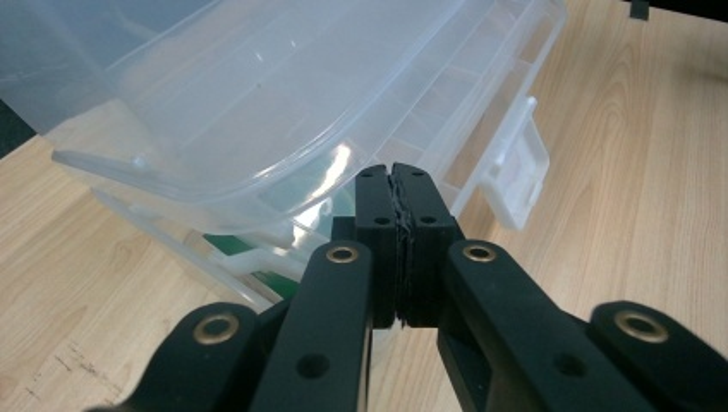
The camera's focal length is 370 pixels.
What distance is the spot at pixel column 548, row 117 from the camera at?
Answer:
0.360 m
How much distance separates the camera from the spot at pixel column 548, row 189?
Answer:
0.311 m
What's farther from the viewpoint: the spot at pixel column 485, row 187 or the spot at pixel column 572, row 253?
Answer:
the spot at pixel column 572, row 253
